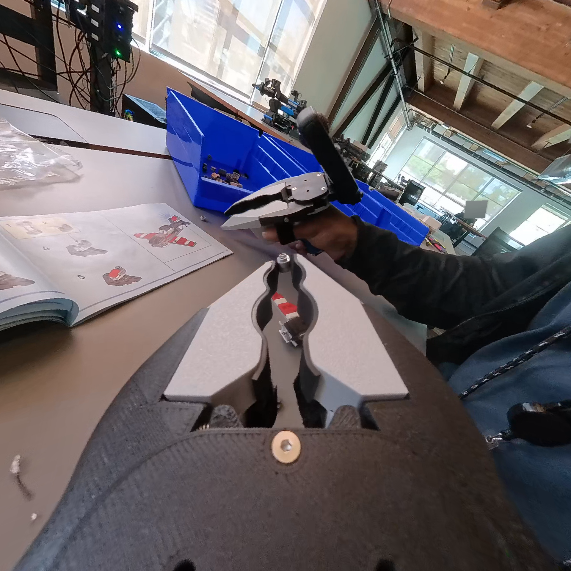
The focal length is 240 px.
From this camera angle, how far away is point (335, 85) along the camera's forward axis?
4.65m

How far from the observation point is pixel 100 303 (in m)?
0.19

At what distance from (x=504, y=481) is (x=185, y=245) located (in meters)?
0.39

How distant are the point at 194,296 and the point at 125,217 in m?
0.14

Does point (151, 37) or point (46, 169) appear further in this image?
point (151, 37)

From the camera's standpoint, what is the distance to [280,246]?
41.1 cm

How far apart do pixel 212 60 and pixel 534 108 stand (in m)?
6.36

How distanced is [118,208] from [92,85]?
59.84 inches

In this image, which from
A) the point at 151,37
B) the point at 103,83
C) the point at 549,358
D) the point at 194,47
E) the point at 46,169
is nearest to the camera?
the point at 549,358

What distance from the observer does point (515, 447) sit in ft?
0.66

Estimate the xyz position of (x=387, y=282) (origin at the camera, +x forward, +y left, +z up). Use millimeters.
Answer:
(365, -155, 5)

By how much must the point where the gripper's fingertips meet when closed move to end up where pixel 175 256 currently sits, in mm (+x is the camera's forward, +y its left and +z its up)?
(118, 125, 16)

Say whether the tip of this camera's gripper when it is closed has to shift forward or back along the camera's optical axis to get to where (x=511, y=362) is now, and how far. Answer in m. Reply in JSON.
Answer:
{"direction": "forward", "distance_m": 0.087}

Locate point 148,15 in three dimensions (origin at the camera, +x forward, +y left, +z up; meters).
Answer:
(2.063, 1.177, 2.326)

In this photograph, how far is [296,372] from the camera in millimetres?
228

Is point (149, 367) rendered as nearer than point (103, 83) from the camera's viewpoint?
Yes

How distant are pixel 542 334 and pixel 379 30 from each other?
6.48 m

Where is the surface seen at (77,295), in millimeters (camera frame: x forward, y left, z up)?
(184, 159, -7)

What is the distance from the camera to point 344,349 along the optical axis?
7.7 cm

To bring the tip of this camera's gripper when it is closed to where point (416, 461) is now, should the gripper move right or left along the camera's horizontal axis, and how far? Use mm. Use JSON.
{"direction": "right", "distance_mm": 26}

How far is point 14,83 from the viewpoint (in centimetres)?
137.2

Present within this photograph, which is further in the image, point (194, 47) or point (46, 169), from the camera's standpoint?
point (194, 47)

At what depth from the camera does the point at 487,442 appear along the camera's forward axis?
0.21 meters

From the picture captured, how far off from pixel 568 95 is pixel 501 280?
5.32 meters

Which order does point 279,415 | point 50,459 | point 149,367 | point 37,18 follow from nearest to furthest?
point 149,367
point 50,459
point 279,415
point 37,18

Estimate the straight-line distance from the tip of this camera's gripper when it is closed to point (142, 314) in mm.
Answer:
136

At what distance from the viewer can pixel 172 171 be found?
1.442 ft
